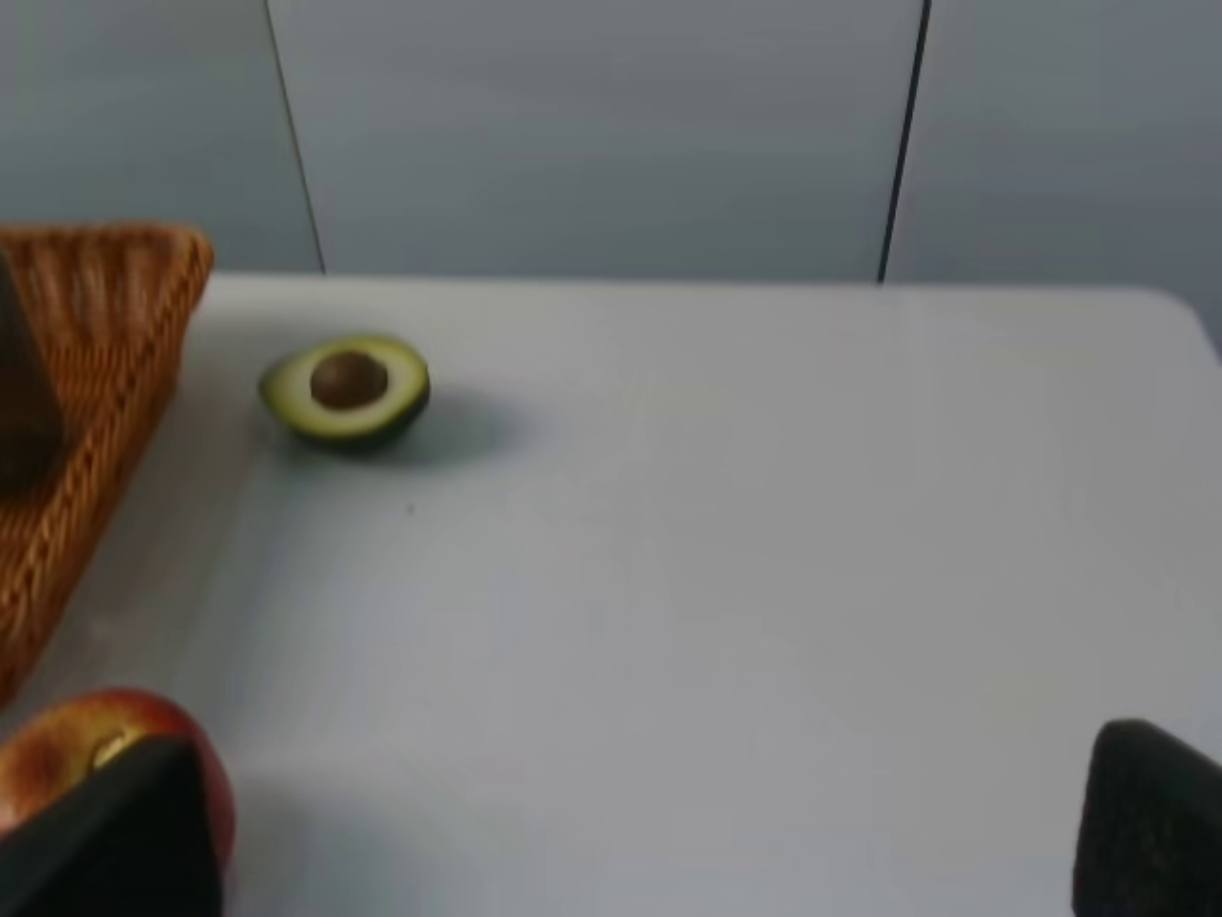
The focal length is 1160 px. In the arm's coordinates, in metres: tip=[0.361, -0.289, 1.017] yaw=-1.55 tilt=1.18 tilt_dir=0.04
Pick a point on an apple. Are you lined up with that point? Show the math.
Apple: pixel (73, 749)
Going straight down, the gripper lands: below the picture
Offset right in the picture ≈ -0.177 m
Offset up in the picture ≈ 0.142 m
Picture right, in the arm's axes = (cos(yaw), sin(yaw)) = (cos(-1.55), sin(-1.55)) = (0.021, -1.000)
Picture up, in the arm's axes = (-sin(yaw), cos(yaw)) = (1.000, 0.021)
Move = offset right * picture right + offset up * picture up = -0.177 * (0.021, -1.000) + 0.142 * (1.000, 0.021) = (0.138, 0.180) m
Target = tip + move = (0.361, -0.289) + (0.138, 0.180) = (0.499, -0.109) m
Distance to move = sqrt(0.138^2 + 0.180^2) = 0.227 m
Lined up (within 0.02 m)? 0.227 >= 0.02, so no
